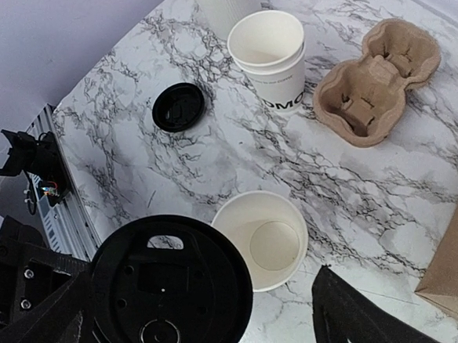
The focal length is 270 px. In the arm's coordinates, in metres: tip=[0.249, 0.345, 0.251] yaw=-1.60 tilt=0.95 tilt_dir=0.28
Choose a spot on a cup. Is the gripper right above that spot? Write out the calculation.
Cup: at (267, 47)
Going straight down, the gripper lands at: (224, 286)
Gap right in the picture ≈ 0.027 m
Gap up in the picture ≈ 0.274 m
Picture right, in the arm's axes = (cos(yaw), sin(yaw)) = (cos(-1.60), sin(-1.60)) = (-0.029, -1.000)
Picture up, in the arm's axes = (-sin(yaw), cos(yaw)) = (1.000, -0.029)
Move = gap right × picture right + gap up × picture up = 0.027 × (-0.029, -1.000) + 0.274 × (1.000, -0.029) = (0.273, -0.035) m
Target = tip + move = (0.249, 0.345) + (0.273, -0.035) = (0.522, 0.310) m
Distance to move = √(0.273² + (-0.035)²) = 0.275 m
Lined up (within 0.02 m)? 0.275 ≥ 0.02, so no
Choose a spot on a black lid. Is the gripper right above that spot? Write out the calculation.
Black lid: at (178, 108)
Going straight down, the gripper lands at: (224, 286)
Gap right in the picture ≈ -0.138 m
Gap up in the picture ≈ 0.263 m
Picture right, in the arm's axes = (cos(yaw), sin(yaw)) = (cos(-1.60), sin(-1.60)) = (-0.029, -1.000)
Picture up, in the arm's axes = (-sin(yaw), cos(yaw)) = (1.000, -0.029)
Move = gap right × picture right + gap up × picture up = -0.138 × (-0.029, -1.000) + 0.263 × (1.000, -0.029) = (0.267, 0.130) m
Target = tip + move = (0.249, 0.345) + (0.267, 0.130) = (0.516, 0.475) m
Distance to move = √(0.267² + 0.130²) = 0.297 m
Lined up (within 0.02 m)? 0.297 ≥ 0.02, so no
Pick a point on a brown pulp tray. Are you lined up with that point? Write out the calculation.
Brown pulp tray: at (359, 99)
Going straight down, the gripper lands at: (224, 286)
Gap right in the picture ≈ 0.136 m
Gap up in the picture ≈ 0.204 m
Picture right, in the arm's axes = (cos(yaw), sin(yaw)) = (cos(-1.60), sin(-1.60)) = (-0.029, -1.000)
Picture up, in the arm's axes = (-sin(yaw), cos(yaw)) = (1.000, -0.029)
Move = gap right × picture right + gap up × picture up = 0.136 × (-0.029, -1.000) + 0.204 × (1.000, -0.029) = (0.200, -0.142) m
Target = tip + move = (0.249, 0.345) + (0.200, -0.142) = (0.449, 0.203) m
Distance to move = √(0.200² + (-0.142)²) = 0.245 m
Lined up (within 0.02 m)? 0.245 ≥ 0.02, so no
